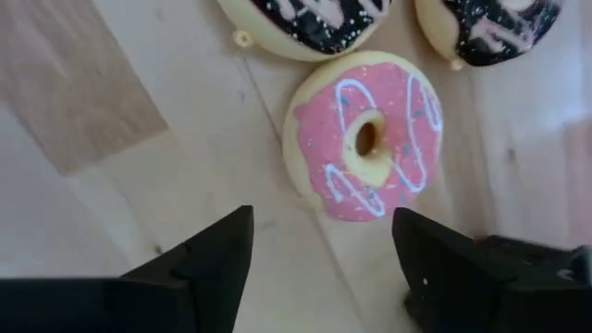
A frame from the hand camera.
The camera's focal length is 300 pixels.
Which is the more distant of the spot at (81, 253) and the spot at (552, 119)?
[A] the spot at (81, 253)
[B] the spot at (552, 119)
B
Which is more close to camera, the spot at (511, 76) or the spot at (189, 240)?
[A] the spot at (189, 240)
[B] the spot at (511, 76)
A
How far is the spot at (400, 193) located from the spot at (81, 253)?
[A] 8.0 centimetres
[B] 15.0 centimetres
B
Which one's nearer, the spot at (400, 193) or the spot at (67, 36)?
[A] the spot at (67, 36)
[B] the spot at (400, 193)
A
